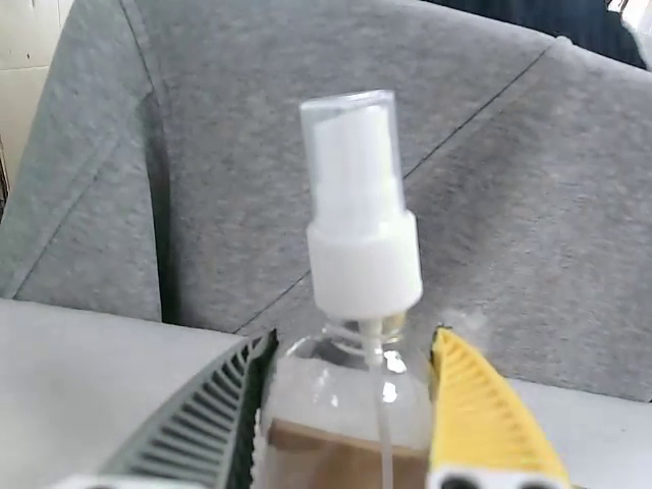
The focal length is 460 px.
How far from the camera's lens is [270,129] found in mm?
219

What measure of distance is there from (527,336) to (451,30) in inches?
6.70

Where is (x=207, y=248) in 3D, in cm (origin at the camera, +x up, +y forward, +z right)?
(-0.1, 25.0, -6.5)

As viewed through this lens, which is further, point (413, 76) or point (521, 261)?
point (521, 261)

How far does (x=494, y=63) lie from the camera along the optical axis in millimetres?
203

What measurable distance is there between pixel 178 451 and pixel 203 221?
0.578 feet

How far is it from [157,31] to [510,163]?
0.171 meters

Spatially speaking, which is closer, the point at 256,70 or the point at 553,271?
the point at 256,70

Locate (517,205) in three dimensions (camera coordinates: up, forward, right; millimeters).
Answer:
(21, 229, 94)

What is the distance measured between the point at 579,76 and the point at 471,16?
0.056 m

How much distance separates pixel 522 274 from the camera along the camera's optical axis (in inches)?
9.68

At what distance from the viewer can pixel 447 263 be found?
241mm

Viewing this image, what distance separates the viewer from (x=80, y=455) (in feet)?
0.571

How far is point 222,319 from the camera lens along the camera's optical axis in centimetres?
26.6

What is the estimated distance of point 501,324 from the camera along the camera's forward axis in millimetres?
259

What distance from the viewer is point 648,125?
219mm

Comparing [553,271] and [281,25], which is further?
[553,271]
